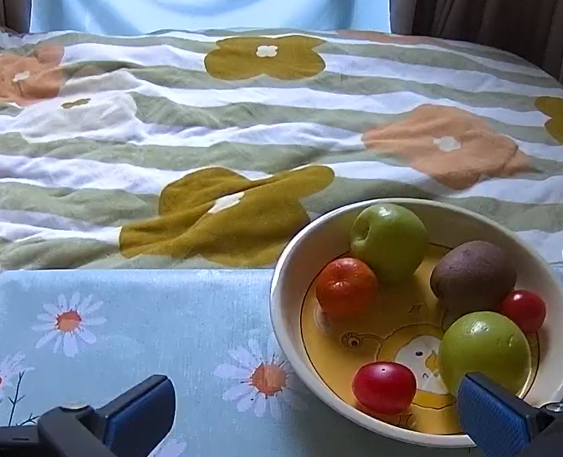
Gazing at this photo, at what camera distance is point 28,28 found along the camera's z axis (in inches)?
54.58

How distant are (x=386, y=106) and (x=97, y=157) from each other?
1.765 ft

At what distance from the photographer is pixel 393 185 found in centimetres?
71.5

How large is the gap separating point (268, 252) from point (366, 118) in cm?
40.3

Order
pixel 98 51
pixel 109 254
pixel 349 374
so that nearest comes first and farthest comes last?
pixel 349 374
pixel 109 254
pixel 98 51

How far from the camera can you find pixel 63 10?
1400 millimetres

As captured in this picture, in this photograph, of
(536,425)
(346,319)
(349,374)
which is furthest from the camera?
(346,319)

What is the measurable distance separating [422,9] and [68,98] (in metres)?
1.036

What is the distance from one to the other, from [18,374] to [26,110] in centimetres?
82.6

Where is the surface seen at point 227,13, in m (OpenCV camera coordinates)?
(-0.170, -0.661, 1.446)

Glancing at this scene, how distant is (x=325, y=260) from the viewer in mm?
349

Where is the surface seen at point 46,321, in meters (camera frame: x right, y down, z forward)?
(-0.164, 0.061, 0.320)

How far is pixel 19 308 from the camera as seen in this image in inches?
12.87

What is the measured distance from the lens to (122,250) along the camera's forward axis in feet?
2.071

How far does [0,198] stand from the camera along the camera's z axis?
739mm

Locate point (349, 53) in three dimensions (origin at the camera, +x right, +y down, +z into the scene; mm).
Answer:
(148, -400, 1094)

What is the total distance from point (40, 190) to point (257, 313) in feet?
1.888

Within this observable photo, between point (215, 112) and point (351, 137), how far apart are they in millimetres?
253

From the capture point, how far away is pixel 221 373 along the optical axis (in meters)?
0.295

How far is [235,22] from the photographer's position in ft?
4.812

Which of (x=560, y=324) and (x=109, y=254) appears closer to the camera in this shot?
(x=560, y=324)

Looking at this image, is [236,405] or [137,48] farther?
[137,48]

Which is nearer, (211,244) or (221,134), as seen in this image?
(211,244)
